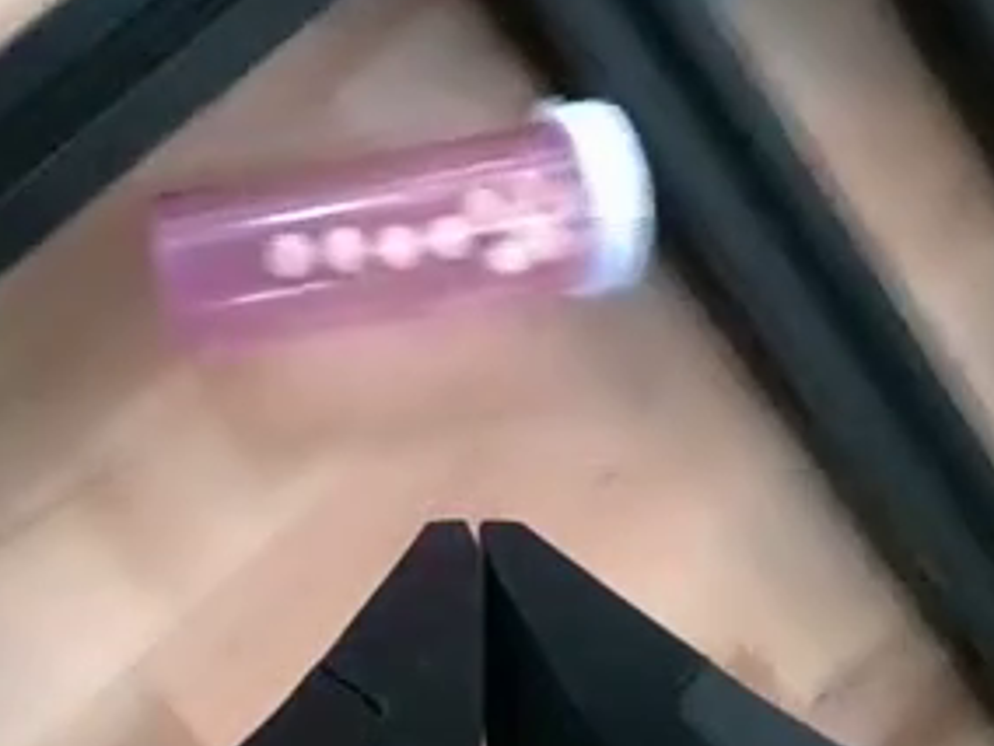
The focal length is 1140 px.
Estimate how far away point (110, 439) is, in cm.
16.0
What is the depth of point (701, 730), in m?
0.066
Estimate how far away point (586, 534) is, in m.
0.181
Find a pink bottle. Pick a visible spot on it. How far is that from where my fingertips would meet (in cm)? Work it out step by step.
Where the fingertips would meet: pixel (490, 564), depth: about 10.9 cm
Pink bottle: pixel (400, 243), depth: about 15.5 cm
Forward = object depth - fingertip depth = 15.5 - 10.9 = 4.6 cm
Right of the fingertips: about -0.8 cm
Down from the fingertips: about -3.6 cm
Straight-line distance = sqrt(forward^2 + right^2 + down^2) = sqrt(4.6^2 + (-0.8)^2 + (-3.6)^2) = 5.9 cm
